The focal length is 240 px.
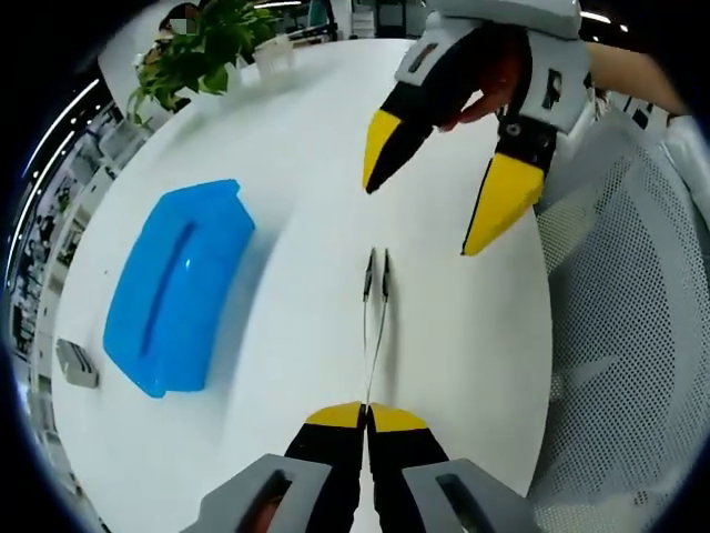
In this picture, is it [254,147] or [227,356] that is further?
[254,147]

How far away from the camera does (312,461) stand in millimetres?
56

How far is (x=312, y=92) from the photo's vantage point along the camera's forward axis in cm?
32.2

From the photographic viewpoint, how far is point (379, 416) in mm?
91

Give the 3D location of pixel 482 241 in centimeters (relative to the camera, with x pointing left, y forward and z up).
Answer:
(-4.6, 8.6, 1.9)

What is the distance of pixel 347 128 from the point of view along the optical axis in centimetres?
24.6

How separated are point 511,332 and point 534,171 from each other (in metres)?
0.12

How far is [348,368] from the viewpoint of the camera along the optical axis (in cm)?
14.2

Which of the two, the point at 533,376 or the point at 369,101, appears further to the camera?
the point at 369,101

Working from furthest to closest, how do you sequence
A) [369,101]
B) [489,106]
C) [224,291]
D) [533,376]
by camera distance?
[369,101]
[224,291]
[533,376]
[489,106]

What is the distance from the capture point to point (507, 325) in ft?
0.47

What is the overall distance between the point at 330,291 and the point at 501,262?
0.441ft

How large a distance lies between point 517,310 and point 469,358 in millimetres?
54

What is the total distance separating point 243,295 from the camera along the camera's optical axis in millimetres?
165

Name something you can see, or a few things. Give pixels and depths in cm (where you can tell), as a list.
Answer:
- container (178, 289): 16.9 cm
- mesh chair (632, 333)

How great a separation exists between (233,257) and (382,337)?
0.430ft

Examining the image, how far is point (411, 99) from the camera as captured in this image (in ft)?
0.29

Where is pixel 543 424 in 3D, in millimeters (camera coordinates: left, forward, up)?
(-128, 113, -99)
